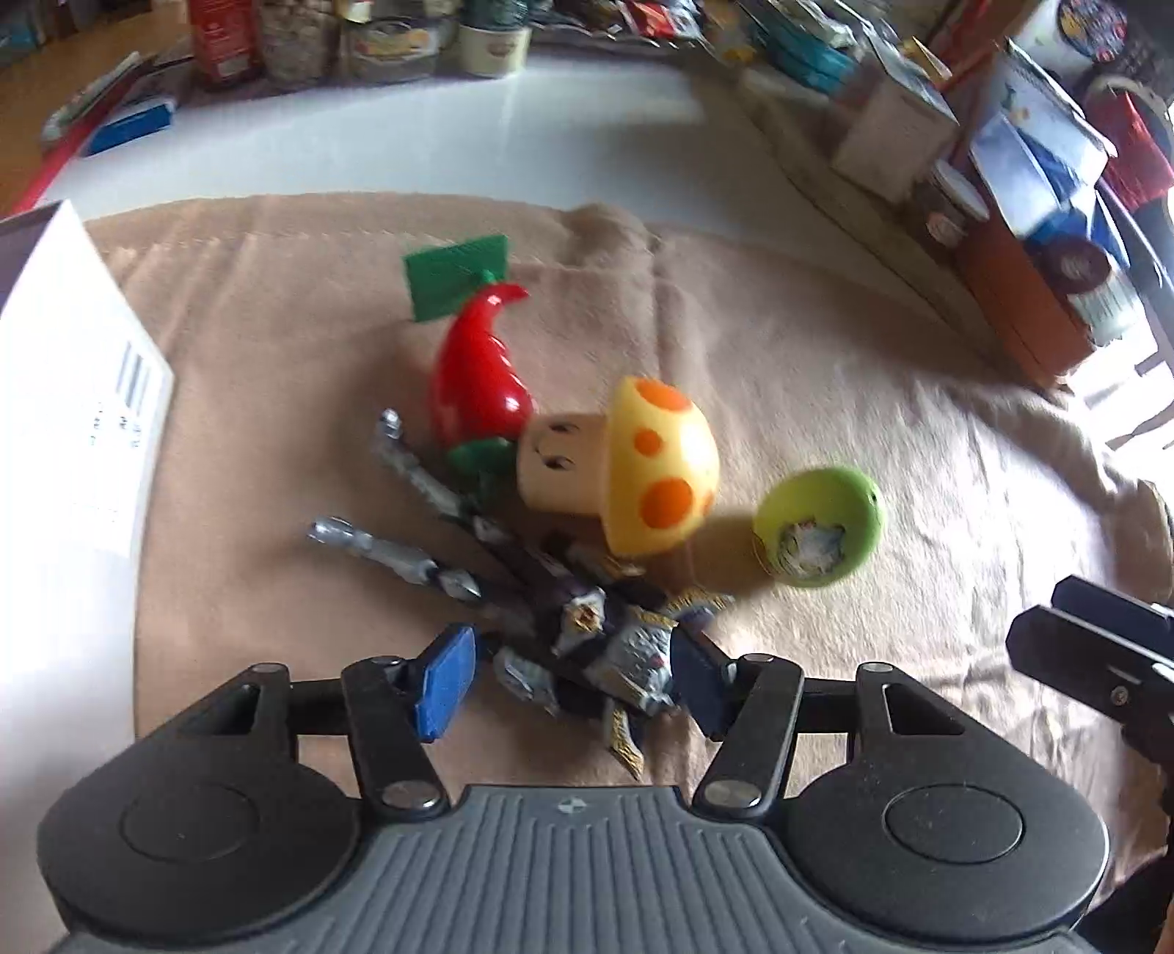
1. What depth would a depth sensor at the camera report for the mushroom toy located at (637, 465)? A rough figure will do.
About 17 centimeters from the camera.
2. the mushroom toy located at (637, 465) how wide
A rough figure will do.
roughly 7 centimeters
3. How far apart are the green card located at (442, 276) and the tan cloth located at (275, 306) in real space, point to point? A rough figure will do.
9 centimeters
